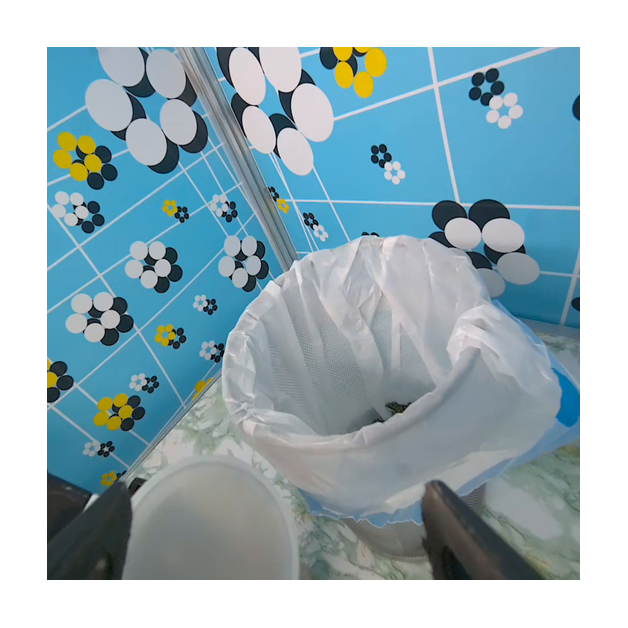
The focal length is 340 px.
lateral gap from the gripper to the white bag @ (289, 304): 22 millimeters to the right
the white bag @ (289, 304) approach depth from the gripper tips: 296 millimeters
